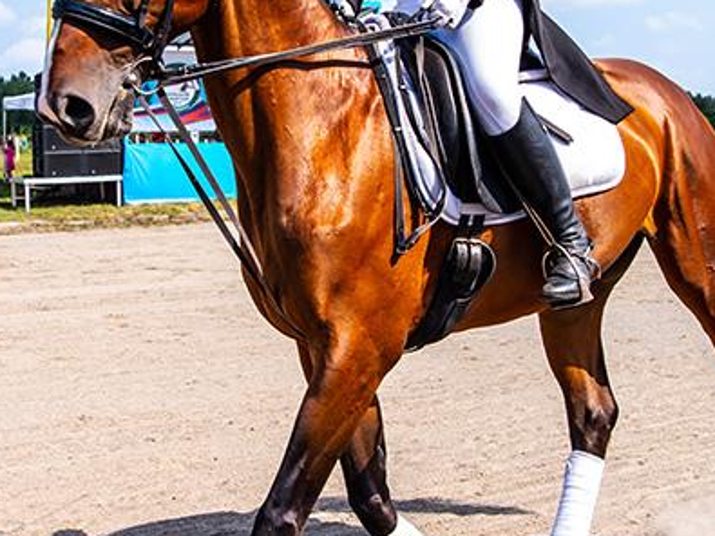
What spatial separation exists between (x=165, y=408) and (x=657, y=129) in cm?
468

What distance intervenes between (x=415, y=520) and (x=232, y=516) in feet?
3.37

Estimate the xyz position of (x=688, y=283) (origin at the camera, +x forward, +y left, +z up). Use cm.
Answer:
(598, -170, -7)

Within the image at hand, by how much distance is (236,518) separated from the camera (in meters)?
6.54

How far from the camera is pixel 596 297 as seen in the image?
5918mm

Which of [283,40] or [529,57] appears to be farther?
[529,57]

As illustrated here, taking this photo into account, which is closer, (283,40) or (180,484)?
(283,40)

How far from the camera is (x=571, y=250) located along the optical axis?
4.86 meters

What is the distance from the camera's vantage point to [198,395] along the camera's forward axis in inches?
370

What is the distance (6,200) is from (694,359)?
23.6 m

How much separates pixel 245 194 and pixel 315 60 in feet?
1.88

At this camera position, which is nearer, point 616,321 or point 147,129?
point 616,321

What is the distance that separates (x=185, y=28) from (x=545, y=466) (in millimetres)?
4425

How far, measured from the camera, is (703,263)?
5999 millimetres

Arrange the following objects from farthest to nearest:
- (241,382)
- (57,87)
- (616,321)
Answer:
(616,321)
(241,382)
(57,87)

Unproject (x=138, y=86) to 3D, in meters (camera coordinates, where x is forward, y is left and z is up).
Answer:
(3.79, 0.74, 0.61)

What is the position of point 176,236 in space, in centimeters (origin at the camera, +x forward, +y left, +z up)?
(2225, 355, 64)

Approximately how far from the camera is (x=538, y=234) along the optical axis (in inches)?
196

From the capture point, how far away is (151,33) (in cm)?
384

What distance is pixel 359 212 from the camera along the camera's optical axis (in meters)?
4.20

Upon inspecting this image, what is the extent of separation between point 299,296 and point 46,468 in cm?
394

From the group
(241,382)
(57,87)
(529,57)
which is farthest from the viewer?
(241,382)

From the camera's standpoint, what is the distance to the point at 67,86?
3.61 m
